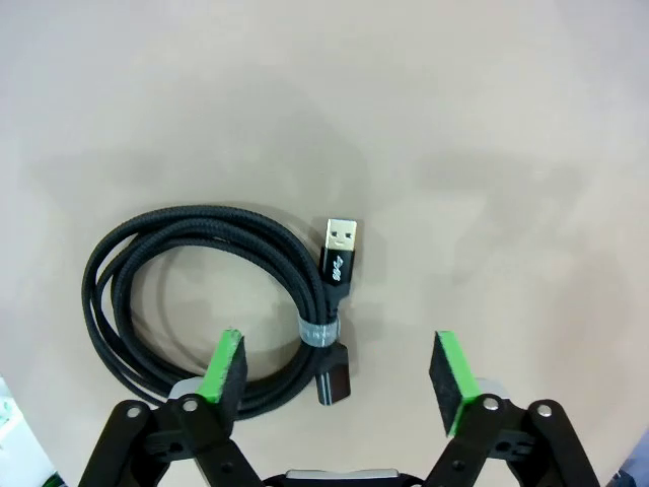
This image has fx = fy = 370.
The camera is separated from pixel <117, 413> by 0.086 metres.
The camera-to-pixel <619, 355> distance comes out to 0.189 metres.
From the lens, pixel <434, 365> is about 0.133 metres away.
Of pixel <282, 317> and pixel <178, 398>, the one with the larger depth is pixel <282, 317>.
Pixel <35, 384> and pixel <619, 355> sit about 0.430 metres from each other.
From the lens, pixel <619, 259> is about 0.165 metres away.
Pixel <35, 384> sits 0.209 metres from the camera.
